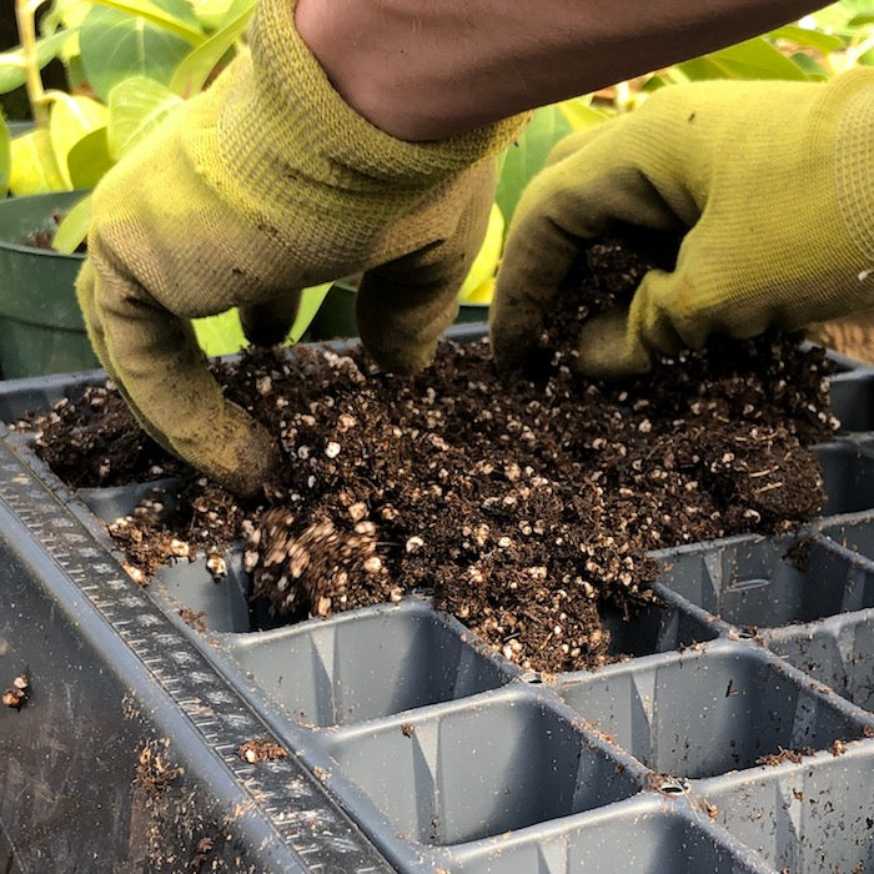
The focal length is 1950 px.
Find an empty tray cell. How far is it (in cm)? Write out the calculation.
Position in the image: (478, 769)
Edges: (338, 769), (641, 779)
Apparent size = sqrt((641 - 338)**2 + (779 - 769)**2) = 303 px
Actual size ~ 6.0 cm
Depth = focal length * actual size / apparent size = 1950 * 6.0 / 303 = 38.6 cm
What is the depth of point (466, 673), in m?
0.41
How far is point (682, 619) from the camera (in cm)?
42.7
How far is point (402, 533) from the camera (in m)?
0.44
